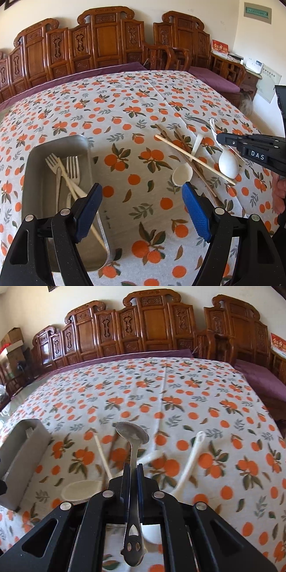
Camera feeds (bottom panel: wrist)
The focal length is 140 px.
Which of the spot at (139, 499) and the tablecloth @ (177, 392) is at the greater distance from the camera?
Farther: the tablecloth @ (177, 392)
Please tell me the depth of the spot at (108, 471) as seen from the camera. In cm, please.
Looks like 19.2 centimeters.
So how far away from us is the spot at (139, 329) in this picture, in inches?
The camera is 38.4 inches from the spot at (139, 329).
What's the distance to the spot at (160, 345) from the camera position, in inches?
40.5 inches, roughly.
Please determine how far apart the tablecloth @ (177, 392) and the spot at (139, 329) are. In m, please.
It's about 1.039 meters.
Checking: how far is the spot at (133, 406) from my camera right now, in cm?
Around 29.8 centimeters.
